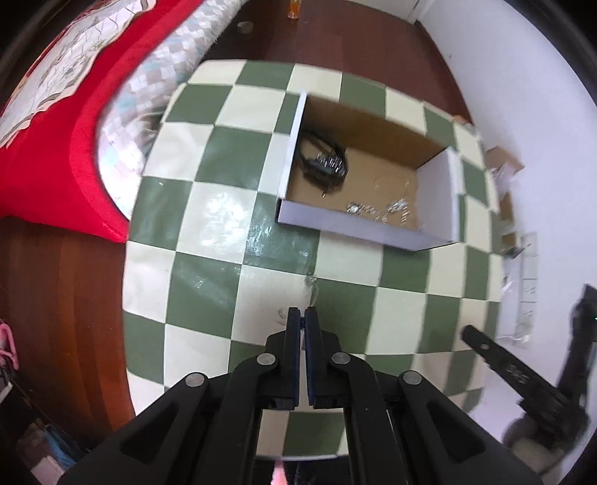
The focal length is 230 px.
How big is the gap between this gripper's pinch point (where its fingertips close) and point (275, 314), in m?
0.11

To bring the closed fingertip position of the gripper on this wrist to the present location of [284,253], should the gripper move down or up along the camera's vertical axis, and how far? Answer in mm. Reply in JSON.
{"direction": "up", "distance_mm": 34}

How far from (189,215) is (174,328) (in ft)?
0.41

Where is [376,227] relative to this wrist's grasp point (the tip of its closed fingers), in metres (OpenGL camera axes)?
(0.069, 0.058, -0.067)

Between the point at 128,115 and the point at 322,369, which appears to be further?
the point at 128,115

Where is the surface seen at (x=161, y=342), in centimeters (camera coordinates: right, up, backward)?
(-15.3, -9.9, -20.6)

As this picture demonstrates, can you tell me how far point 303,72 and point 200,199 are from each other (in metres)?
0.25

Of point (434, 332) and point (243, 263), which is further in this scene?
point (434, 332)

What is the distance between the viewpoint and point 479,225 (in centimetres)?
29.0

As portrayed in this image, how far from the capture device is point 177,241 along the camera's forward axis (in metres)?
0.22

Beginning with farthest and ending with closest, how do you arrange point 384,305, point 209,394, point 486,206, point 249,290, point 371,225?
1. point 486,206
2. point 384,305
3. point 249,290
4. point 371,225
5. point 209,394

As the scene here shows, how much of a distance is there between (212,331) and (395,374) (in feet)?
0.74

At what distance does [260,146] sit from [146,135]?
17.3cm

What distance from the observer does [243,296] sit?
8.91 inches

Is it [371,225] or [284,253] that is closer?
[371,225]

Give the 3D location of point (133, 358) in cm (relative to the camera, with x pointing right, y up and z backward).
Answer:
(-19.8, -12.5, -19.6)

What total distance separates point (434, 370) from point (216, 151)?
1.330 feet

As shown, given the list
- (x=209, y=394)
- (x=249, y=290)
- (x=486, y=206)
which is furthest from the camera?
(x=486, y=206)

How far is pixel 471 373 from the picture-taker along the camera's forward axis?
0.26m

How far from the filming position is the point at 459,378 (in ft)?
0.84

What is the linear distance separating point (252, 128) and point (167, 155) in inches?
4.31

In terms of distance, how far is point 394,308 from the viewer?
0.25 m

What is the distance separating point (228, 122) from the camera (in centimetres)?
24.3

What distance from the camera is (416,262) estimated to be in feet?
0.86

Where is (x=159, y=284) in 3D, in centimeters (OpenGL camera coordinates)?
(-15.2, -3.4, -21.3)

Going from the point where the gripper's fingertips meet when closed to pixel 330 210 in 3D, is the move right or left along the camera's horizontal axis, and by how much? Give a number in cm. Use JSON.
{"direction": "right", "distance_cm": 2.4}

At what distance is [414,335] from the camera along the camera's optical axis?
25.1cm
